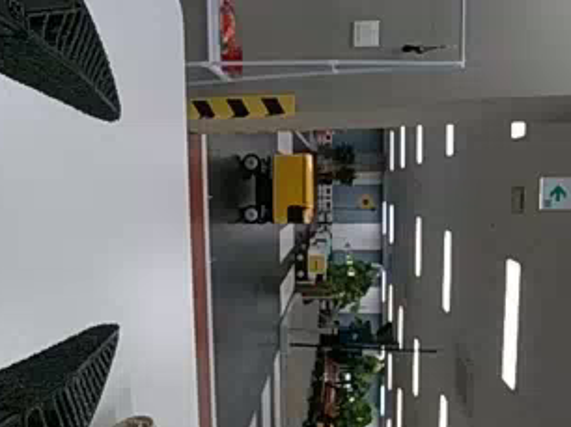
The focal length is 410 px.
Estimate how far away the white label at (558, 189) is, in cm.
292.3
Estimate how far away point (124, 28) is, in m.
0.443
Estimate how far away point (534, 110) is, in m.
2.246
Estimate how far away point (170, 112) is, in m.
0.568
